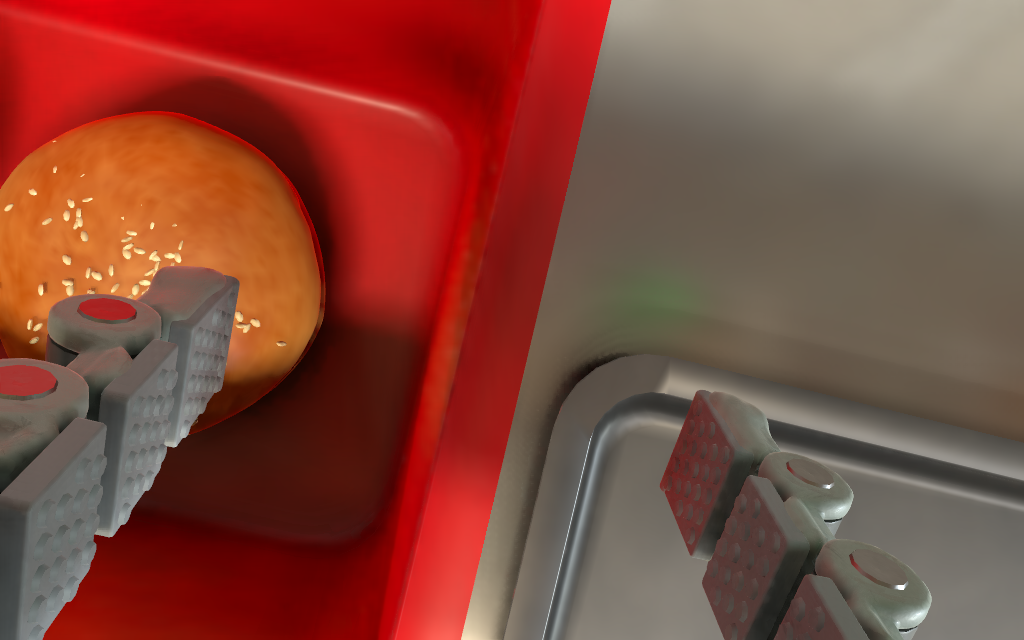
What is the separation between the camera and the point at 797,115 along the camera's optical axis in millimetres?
315

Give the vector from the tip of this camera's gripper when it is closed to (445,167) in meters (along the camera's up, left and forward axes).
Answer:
(0.072, 0.015, 0.158)

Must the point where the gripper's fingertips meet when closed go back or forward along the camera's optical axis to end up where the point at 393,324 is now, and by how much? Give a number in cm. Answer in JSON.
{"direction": "forward", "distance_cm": 15.6}

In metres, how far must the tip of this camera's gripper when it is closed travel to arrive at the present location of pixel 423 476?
0.015

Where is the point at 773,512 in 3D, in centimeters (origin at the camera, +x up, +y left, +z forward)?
(-2.8, -3.8, 12.5)

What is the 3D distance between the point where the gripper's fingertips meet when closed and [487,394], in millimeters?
12

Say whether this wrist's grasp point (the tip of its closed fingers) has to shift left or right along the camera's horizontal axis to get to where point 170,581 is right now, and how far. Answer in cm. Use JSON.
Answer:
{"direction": "left", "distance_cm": 9.2}

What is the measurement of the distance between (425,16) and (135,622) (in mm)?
181

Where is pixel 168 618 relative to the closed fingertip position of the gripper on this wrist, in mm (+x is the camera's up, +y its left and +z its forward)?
(-63, 84, 80)

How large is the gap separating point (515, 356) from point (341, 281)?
0.583 feet

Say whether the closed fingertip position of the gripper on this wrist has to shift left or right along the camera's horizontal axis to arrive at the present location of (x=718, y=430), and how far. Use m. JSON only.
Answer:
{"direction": "right", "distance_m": 0.045}

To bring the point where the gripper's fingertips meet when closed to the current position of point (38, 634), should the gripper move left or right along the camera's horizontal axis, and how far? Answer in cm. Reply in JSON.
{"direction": "left", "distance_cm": 4.3}

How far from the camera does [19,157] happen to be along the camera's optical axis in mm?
301

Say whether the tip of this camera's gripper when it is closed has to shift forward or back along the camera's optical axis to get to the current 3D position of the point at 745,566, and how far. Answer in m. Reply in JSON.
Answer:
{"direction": "back", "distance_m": 0.022}

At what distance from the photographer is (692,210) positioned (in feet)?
1.026

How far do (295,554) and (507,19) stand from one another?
0.193 meters

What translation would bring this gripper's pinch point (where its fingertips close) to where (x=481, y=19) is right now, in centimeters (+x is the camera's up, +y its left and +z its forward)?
(9.4, -0.1, 6.9)

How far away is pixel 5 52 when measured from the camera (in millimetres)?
302

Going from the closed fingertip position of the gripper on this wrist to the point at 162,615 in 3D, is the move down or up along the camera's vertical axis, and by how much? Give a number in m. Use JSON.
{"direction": "down", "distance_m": 0.063}

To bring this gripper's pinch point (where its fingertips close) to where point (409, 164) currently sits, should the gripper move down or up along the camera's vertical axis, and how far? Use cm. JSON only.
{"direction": "up", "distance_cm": 7.3}
